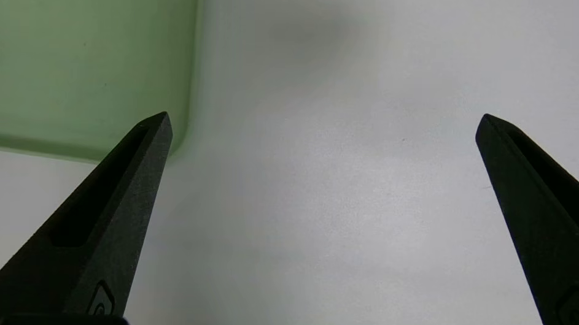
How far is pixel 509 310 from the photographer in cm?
28.0

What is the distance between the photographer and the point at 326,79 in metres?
0.24

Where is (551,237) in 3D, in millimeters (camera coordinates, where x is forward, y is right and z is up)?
(83, 54, -16)

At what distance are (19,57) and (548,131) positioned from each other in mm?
337

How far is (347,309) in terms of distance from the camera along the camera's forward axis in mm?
284

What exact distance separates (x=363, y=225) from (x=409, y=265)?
4.3 cm

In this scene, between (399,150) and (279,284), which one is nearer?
(399,150)

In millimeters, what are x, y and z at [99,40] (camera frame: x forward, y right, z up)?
(243, -118, 76)

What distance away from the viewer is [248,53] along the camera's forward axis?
0.24m

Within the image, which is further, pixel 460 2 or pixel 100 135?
pixel 100 135

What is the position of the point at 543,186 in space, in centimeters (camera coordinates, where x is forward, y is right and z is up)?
(8.7, 5.5, -0.5)

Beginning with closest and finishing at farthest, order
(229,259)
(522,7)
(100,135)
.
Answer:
(522,7) < (100,135) < (229,259)

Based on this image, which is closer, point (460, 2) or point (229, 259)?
point (460, 2)

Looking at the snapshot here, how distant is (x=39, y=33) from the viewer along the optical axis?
0.24 metres

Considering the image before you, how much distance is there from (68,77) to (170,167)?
0.09 metres

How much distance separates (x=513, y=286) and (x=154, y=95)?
0.27 m

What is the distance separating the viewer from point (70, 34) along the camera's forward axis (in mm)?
242

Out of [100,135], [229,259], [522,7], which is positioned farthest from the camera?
[229,259]

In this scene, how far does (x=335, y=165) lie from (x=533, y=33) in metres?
0.14

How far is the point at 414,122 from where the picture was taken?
25.0 centimetres

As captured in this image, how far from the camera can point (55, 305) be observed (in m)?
0.06

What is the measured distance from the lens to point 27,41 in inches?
9.62
